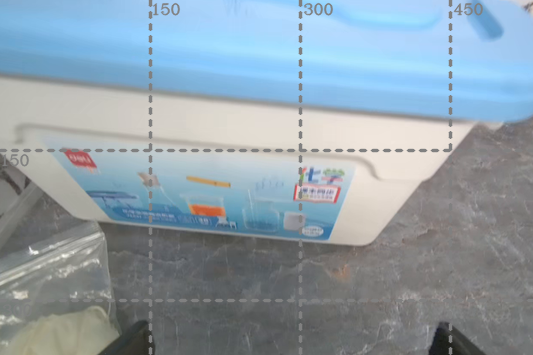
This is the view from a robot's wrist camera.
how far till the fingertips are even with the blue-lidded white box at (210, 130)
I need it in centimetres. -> About 7 cm.
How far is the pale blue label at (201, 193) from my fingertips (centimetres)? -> About 12 cm.
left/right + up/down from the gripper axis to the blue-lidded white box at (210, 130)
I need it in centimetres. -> Left: 4 cm, up: 4 cm.
